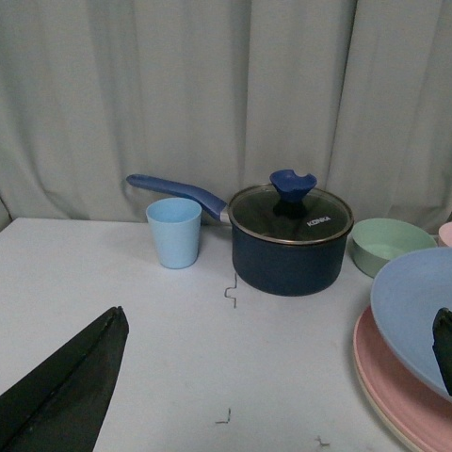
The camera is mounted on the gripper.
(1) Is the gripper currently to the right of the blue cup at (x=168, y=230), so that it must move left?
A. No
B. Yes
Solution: B. Yes
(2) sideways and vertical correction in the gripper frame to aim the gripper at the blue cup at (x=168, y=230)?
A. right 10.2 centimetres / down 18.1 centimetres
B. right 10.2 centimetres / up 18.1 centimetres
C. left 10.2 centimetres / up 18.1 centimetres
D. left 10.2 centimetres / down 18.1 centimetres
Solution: D. left 10.2 centimetres / down 18.1 centimetres
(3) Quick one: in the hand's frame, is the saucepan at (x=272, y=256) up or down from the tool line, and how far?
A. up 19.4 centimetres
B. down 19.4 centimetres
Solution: B. down 19.4 centimetres
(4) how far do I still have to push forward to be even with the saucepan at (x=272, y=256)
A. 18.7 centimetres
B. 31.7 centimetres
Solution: B. 31.7 centimetres
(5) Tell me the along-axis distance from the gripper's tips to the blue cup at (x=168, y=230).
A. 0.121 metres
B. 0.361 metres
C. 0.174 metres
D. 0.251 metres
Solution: B. 0.361 metres
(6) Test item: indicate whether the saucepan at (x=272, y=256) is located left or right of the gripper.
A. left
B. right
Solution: B. right
